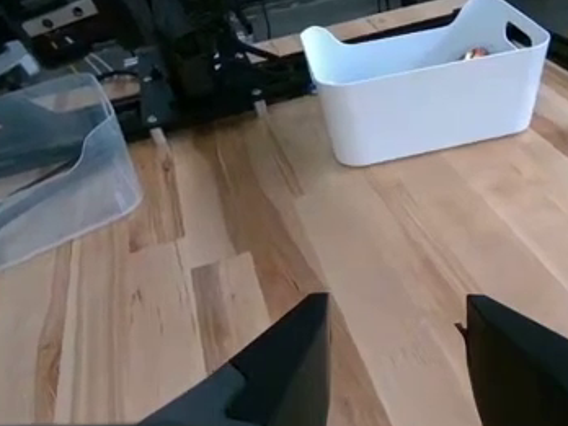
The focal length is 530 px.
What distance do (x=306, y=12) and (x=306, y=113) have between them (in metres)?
2.997

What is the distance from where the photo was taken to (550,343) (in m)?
0.075

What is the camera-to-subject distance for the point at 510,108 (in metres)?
0.424

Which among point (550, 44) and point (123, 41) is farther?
point (550, 44)

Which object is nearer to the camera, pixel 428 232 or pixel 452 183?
pixel 428 232

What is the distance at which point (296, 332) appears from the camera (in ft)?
0.279

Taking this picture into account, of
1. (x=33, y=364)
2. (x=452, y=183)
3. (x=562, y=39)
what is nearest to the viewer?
(x=33, y=364)

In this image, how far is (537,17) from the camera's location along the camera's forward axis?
266.2 centimetres

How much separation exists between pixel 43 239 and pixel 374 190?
0.267 meters

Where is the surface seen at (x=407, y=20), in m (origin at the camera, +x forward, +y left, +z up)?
(0.692, -0.165, 0.257)

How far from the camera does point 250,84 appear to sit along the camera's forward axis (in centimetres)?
56.5

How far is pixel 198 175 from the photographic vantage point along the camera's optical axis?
1.618ft

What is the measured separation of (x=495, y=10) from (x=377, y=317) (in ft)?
1.113

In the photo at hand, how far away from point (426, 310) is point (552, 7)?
9.975 ft

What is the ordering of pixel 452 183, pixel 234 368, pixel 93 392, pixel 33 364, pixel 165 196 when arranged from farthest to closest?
pixel 165 196 > pixel 452 183 > pixel 33 364 > pixel 93 392 > pixel 234 368

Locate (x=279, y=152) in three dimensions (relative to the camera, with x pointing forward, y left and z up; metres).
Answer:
(0.497, 0.002, 0.056)

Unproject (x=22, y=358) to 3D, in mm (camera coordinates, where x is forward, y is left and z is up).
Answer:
(361, 166, -93)

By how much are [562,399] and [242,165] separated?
44.1 cm

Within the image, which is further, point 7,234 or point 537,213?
point 7,234

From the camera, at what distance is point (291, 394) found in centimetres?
6.8

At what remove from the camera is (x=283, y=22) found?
3244mm

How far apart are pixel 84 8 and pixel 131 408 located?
249mm

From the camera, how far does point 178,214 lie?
0.451m
